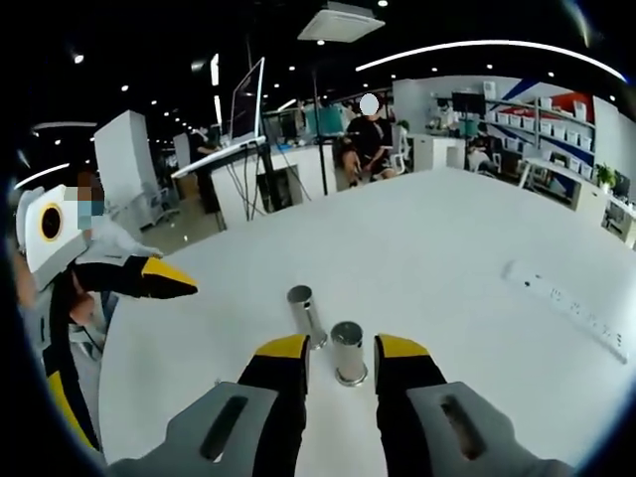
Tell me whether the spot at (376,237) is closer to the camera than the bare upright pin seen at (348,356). No
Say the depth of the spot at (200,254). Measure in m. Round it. The spot at (200,254) sits about 0.35 m away.
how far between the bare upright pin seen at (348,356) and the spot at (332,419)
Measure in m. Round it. I get 0.06 m.
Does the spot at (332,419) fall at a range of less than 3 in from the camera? No
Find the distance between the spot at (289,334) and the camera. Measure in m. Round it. Somewhere near 0.19 m.
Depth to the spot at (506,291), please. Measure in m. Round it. Close to 0.19 m.
